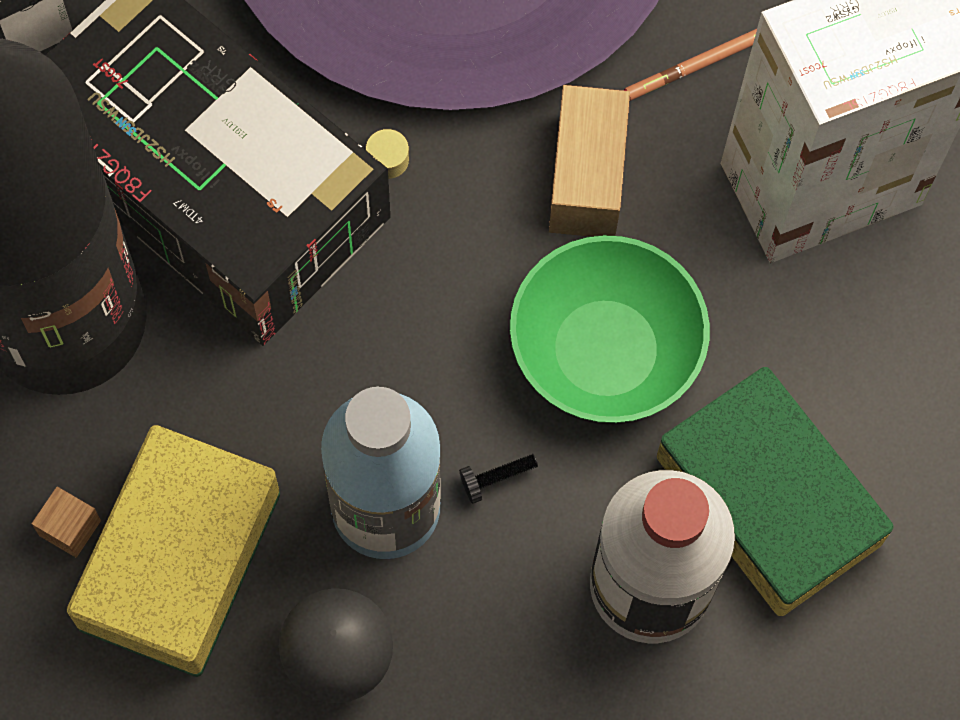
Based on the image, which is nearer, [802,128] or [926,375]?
[802,128]

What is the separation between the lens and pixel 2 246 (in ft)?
3.284

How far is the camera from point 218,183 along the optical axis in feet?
3.806

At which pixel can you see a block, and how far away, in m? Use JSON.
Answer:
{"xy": [589, 161], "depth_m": 1.196}

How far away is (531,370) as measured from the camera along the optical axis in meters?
1.170

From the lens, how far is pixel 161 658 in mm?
1124

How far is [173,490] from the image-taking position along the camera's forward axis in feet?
3.709

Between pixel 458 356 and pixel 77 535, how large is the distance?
0.727 ft

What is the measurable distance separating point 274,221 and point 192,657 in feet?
0.742

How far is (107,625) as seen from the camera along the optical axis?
1.107 m

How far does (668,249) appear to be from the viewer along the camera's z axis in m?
1.222

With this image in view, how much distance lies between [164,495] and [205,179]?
165 millimetres

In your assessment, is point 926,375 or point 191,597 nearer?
point 191,597

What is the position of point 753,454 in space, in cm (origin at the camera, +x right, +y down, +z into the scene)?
(14.0, 4.8, 114.9)

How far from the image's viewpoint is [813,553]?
1132 mm

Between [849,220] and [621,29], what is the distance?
166 millimetres

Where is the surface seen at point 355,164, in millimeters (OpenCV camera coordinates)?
(-65, -102, 1165)

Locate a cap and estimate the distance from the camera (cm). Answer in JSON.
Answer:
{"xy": [390, 151], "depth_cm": 122.4}

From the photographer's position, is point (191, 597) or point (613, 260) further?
point (613, 260)
